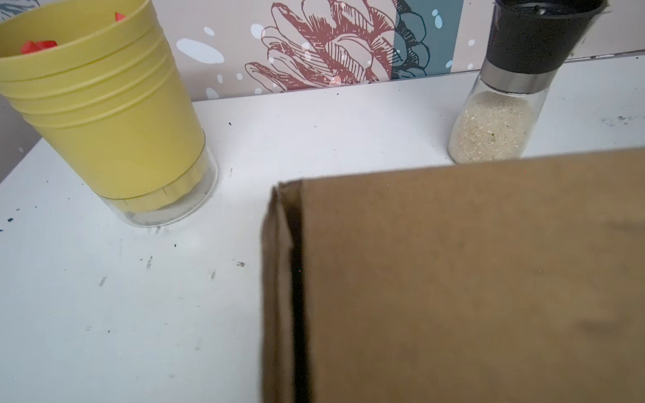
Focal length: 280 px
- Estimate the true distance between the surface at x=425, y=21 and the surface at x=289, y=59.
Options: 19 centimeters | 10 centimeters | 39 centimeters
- 19 centimeters
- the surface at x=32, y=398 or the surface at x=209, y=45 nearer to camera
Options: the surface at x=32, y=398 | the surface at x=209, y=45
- the surface at x=32, y=398
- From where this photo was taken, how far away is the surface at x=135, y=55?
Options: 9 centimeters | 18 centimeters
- 18 centimeters
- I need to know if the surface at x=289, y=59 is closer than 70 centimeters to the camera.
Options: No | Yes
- Yes
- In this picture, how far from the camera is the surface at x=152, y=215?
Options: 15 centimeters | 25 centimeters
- 25 centimeters
